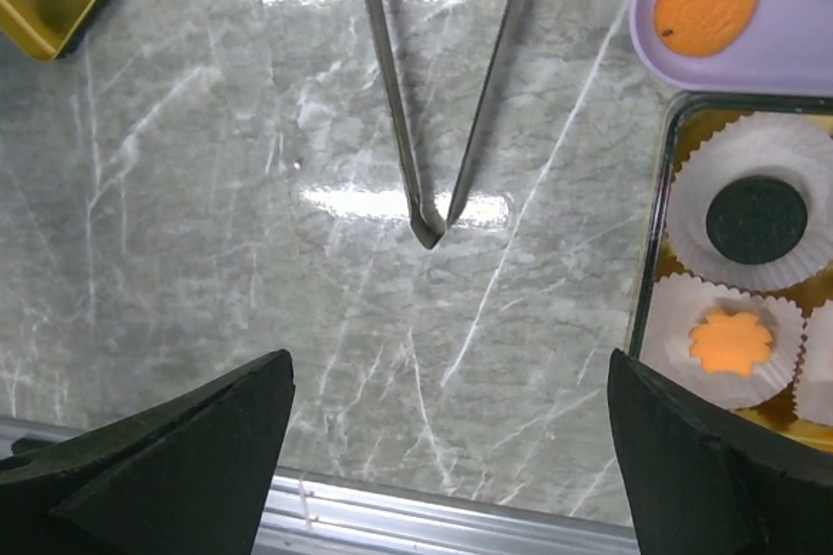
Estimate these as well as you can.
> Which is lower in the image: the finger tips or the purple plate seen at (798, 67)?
The finger tips.
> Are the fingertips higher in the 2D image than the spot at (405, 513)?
Yes.
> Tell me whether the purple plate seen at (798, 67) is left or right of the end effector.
Right.
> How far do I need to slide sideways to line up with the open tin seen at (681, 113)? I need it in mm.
Right by 98 mm.
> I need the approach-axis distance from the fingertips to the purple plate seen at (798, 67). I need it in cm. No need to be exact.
17 cm.
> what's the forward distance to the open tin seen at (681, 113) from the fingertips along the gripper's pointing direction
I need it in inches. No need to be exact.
5 in.
